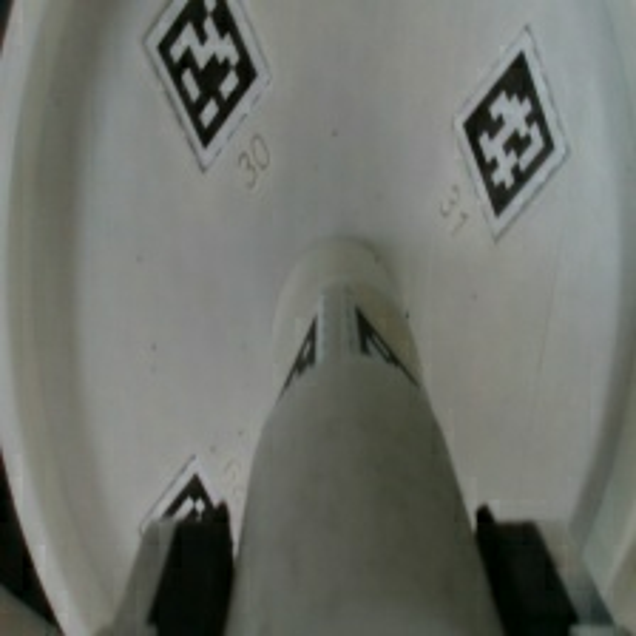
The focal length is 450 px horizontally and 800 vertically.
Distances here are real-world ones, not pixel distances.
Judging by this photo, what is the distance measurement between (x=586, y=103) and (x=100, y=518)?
168mm

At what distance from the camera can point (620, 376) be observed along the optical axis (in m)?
0.145

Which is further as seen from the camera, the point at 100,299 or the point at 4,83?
the point at 100,299

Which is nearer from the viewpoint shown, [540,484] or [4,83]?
[4,83]

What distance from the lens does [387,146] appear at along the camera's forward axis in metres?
0.132

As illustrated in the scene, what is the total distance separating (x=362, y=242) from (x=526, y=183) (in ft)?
0.163

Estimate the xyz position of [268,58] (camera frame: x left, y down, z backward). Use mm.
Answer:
(15, -41, -127)

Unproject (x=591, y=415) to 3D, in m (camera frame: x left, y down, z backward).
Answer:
(-0.088, 0.019, -0.147)

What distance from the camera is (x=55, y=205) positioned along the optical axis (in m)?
0.130

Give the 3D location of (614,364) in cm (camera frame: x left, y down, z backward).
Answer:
(-9.4, 0.9, -14.4)

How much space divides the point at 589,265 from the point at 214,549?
0.400 feet

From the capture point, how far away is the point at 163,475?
14.9cm

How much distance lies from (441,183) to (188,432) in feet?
0.300

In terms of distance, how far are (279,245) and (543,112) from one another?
0.080 meters

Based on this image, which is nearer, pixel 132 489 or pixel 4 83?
pixel 4 83

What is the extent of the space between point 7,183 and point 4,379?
0.032 metres

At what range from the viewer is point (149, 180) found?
132 mm

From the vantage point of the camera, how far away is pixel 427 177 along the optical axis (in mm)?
133

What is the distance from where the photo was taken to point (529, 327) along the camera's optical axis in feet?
0.466

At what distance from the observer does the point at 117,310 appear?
0.139m

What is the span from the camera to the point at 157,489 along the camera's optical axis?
15.0 centimetres
